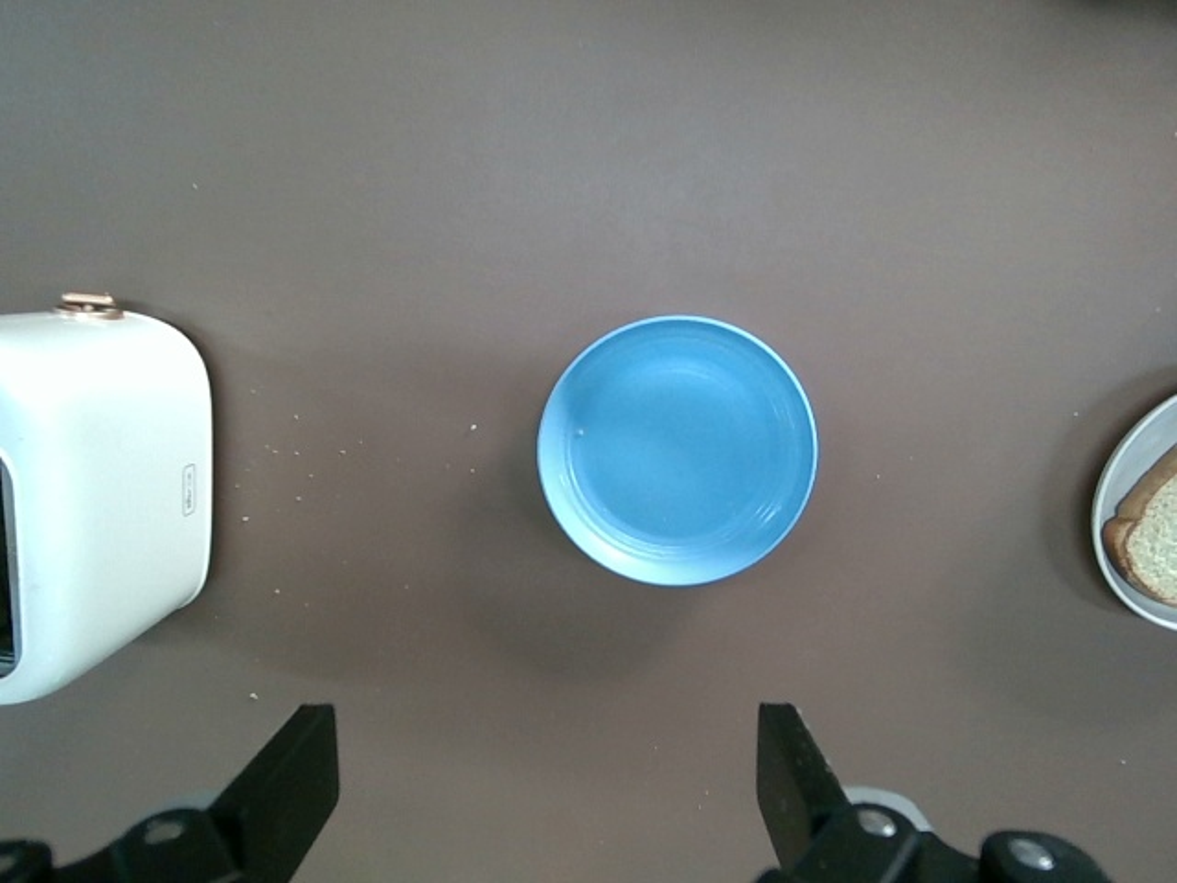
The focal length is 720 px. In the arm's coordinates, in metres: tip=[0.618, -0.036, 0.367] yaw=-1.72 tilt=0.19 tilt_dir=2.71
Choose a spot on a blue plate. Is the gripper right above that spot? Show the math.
Blue plate: pixel (675, 427)
Where the gripper would land: (606, 401)
Error right in the picture ≈ 0.051 m
Error up in the picture ≈ -0.021 m
Picture right, in the arm's axes = (cos(yaw), sin(yaw)) = (cos(-1.72), sin(-1.72)) = (-0.149, -0.989)
Picture up, in the arm's axes = (-sin(yaw), cos(yaw)) = (0.989, -0.149)
Move = error right × picture right + error up × picture up = 0.051 × (-0.149, -0.989) + (-0.021) × (0.989, -0.149) = (-0.028, -0.047) m
Target = tip + move = (0.618, -0.036) + (-0.028, -0.047) = (0.590, -0.083) m
Length of the move = √((-0.028)² + (-0.047)²) = 0.055 m
Lined up (within 0.02 m)? 0.055 ≥ 0.02, so no
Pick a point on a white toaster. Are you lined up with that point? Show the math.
White toaster: pixel (103, 387)
Where the gripper would land: (606, 401)
Error right in the picture ≈ -0.293 m
Error up in the picture ≈ 0.034 m
Picture right, in the arm's axes = (cos(yaw), sin(yaw)) = (cos(-1.72), sin(-1.72)) = (-0.149, -0.989)
Picture up, in the arm's axes = (-sin(yaw), cos(yaw)) = (0.989, -0.149)
Move = error right × picture right + error up × picture up = -0.293 × (-0.149, -0.989) + 0.034 × (0.989, -0.149) = (0.077, 0.285) m
Target = tip + move = (0.618, -0.036) + (0.077, 0.285) = (0.695, 0.249) m
Length of the move = √(0.077² + 0.285²) = 0.295 m
Lined up (within 0.02 m)? 0.295 ≥ 0.02, so no
